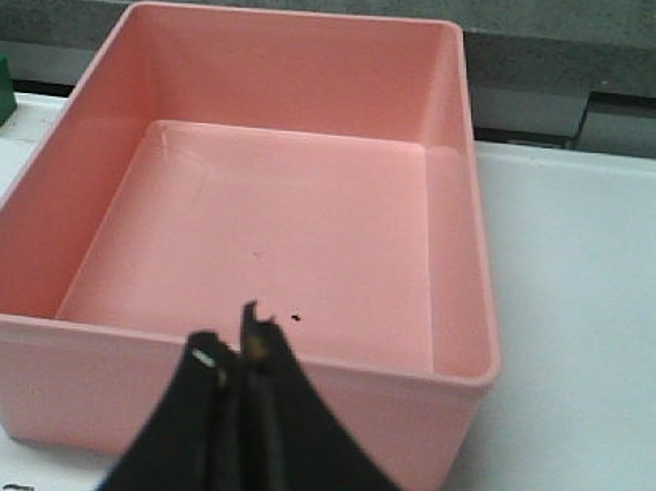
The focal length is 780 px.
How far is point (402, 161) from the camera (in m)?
0.575
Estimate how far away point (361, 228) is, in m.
0.519
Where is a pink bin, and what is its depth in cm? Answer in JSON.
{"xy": [236, 155], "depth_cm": 58.5}
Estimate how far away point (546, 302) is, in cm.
47.2
